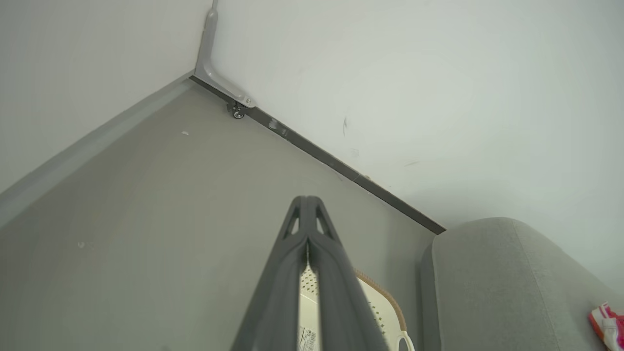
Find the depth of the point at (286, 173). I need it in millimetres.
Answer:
approx. 772 mm
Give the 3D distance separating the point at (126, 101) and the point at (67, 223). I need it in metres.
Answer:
approx. 0.274 m
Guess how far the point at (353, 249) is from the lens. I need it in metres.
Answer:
approx. 0.719 m
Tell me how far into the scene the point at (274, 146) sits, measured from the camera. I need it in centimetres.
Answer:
approx. 81.3 cm
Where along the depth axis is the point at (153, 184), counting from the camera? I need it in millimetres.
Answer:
approx. 548 mm
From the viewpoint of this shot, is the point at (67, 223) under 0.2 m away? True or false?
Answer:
false
